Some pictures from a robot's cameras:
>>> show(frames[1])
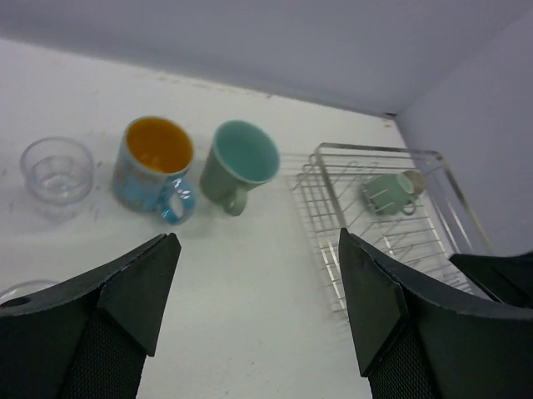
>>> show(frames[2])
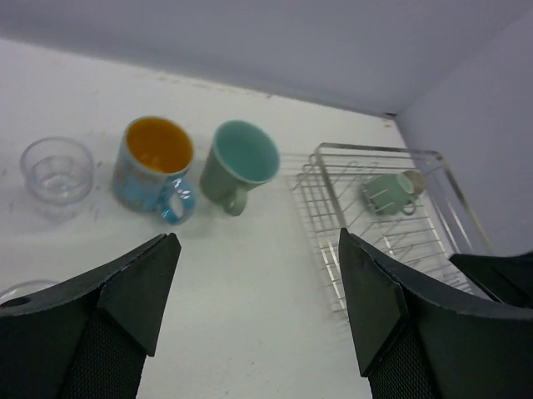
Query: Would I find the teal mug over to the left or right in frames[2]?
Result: right
